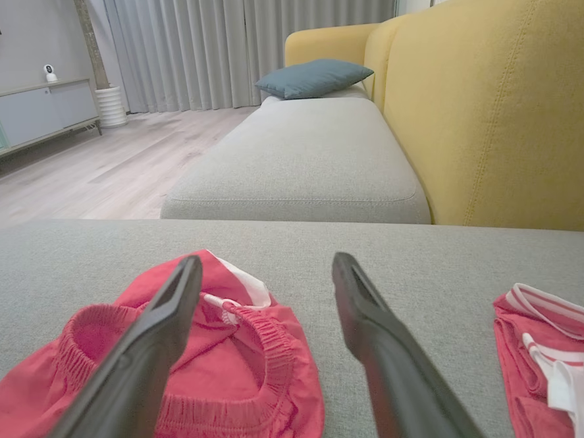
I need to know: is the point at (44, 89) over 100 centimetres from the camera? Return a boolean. true
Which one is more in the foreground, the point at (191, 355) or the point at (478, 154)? the point at (191, 355)
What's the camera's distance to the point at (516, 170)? 50.4 centimetres
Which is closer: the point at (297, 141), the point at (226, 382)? the point at (226, 382)
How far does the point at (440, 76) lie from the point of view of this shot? 68.3 centimetres
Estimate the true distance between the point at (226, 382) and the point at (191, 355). 3.2 centimetres
